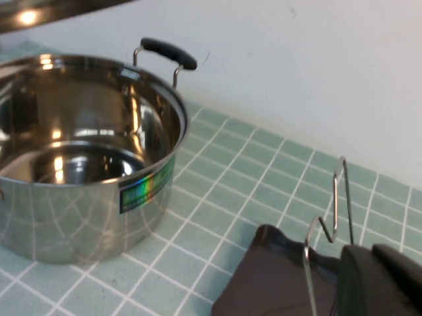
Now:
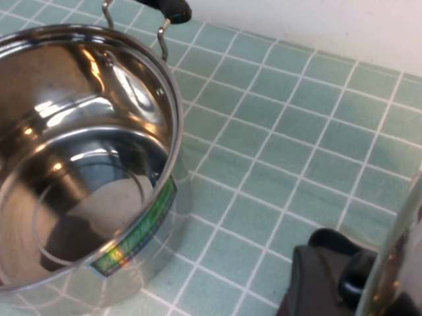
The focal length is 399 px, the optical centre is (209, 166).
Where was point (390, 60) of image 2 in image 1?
[308, 138]
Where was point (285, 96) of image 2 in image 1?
[237, 149]
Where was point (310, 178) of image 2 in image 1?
[256, 199]
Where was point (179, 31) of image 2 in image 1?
hidden
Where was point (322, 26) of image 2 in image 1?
[265, 108]
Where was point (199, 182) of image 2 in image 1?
[173, 191]
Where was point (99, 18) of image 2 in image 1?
hidden
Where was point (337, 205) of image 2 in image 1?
[274, 217]
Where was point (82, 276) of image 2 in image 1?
[110, 199]
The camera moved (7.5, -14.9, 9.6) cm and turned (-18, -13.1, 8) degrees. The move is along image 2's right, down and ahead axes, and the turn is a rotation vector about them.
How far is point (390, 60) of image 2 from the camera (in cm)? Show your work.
Same point in image 1: (308, 138)
Lens distortion: small
With the camera's turn undone = (308, 138) rotated by (18, 13.1, -8) degrees = (411, -29)
Parallax in y = -29 - 60 = -89 px
Pixels from centre = -29 - 166 = -195 px
Depth = (focal length * move down - pixels from centre * move ahead) / parallax = (399 * (-14.9) - (-195) * 9.6) / (-89) = (-5945.1 - (-1872)) / (-89) = -4073.1 / (-89) = 45.8 cm
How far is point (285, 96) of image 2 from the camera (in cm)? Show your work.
Same point in image 1: (237, 149)
Lens distortion: small
With the camera's turn undone = (237, 149) rotated by (18, 13.1, -8) degrees = (325, 2)
Parallax in y = 2 - 96 = -94 px
Pixels from centre = 2 - 166 = -164 px
Depth = (focal length * move down - pixels from centre * move ahead) / parallax = (399 * (-14.9) - (-164) * 9.6) / (-94) = (-5945.1 - (-1574.4)) / (-94) = -4370.7 / (-94) = 46.5 cm
